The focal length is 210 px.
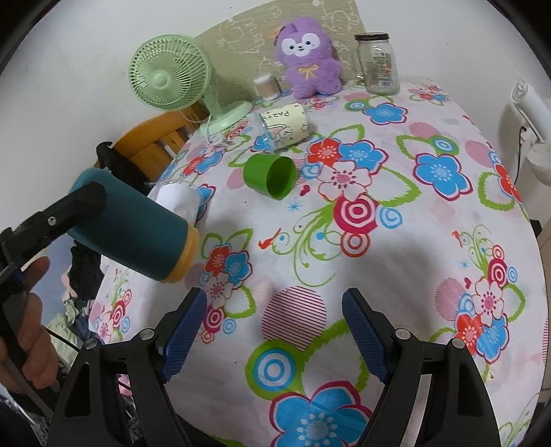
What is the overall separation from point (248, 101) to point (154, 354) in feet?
2.091

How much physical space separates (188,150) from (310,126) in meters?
0.350

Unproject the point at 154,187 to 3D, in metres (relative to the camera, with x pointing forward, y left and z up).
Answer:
(0.474, 0.306, 0.122)

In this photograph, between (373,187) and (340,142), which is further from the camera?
(340,142)

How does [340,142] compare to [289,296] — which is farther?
[340,142]

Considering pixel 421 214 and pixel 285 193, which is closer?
pixel 421 214

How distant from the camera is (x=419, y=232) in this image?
0.169 m

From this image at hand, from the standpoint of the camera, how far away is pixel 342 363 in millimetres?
138

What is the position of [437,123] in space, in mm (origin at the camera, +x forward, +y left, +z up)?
(234, -271, 185)

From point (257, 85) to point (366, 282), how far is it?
1.856 ft

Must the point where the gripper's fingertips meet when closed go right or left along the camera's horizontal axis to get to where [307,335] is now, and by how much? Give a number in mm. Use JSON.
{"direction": "right", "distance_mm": 27}

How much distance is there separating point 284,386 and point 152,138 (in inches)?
37.47

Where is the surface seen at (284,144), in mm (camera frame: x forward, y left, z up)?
(309, -18, 141)

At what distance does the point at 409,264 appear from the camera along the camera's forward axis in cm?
15.8

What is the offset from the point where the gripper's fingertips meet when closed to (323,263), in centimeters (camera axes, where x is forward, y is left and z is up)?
(6.5, -4.6, 1.0)

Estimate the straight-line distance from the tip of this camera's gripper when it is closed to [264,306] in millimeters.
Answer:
71

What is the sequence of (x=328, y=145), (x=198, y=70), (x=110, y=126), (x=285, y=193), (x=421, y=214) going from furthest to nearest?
(x=110, y=126) > (x=198, y=70) > (x=328, y=145) > (x=285, y=193) > (x=421, y=214)

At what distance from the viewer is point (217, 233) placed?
0.275 m

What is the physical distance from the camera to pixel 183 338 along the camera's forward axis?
3.17 inches

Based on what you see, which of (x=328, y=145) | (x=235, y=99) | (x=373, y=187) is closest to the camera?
(x=373, y=187)

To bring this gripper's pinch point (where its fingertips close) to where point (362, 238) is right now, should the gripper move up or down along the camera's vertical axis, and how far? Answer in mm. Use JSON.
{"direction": "up", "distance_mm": 34}

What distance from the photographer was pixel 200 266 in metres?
0.255

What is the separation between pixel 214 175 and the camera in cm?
36.8

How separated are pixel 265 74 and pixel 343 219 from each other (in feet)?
1.695

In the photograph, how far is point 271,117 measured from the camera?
278 millimetres

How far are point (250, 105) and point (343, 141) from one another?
369mm

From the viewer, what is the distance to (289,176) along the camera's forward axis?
0.267 m
